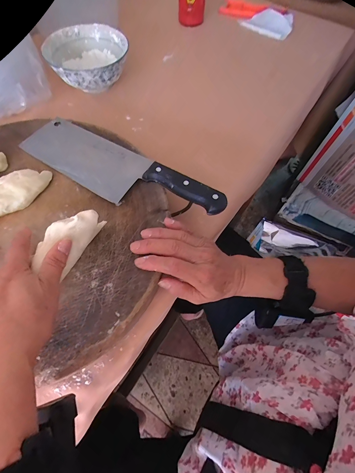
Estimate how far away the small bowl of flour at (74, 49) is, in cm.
45.2
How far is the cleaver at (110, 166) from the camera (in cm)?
31.7
